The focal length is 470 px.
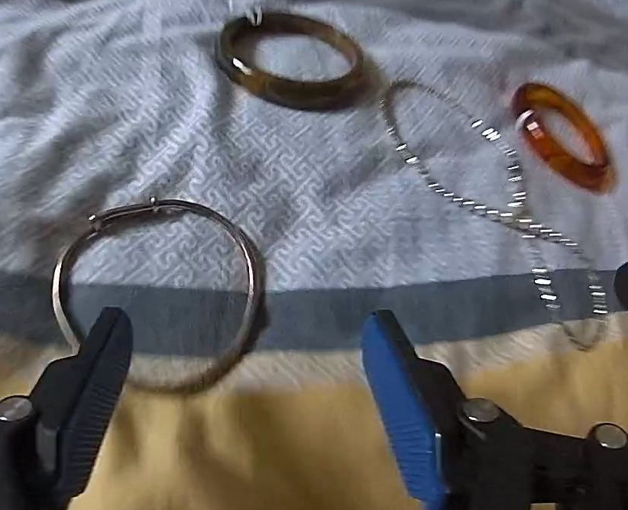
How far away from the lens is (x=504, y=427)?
0.257ft

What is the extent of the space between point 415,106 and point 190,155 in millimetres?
115

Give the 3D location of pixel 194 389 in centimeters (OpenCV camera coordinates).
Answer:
(-3.5, 4.2, 13.8)

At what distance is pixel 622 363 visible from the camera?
177 millimetres

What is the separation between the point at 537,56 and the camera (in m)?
0.290

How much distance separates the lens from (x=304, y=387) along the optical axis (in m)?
0.146

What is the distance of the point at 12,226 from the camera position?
139 mm

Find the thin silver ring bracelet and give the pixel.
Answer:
(158, 290)

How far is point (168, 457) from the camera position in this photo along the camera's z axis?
0.119 metres

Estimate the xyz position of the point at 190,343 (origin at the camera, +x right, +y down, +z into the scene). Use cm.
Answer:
(-3.8, 2.9, 14.4)

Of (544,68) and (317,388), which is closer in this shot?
(317,388)

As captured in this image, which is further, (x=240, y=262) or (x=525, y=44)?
(x=525, y=44)

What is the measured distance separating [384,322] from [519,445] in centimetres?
5.0

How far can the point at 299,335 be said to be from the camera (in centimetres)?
15.4

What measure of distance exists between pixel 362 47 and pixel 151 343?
0.611 feet

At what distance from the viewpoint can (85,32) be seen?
0.632 feet

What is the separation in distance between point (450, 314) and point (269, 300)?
0.221 feet

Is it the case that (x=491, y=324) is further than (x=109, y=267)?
Yes
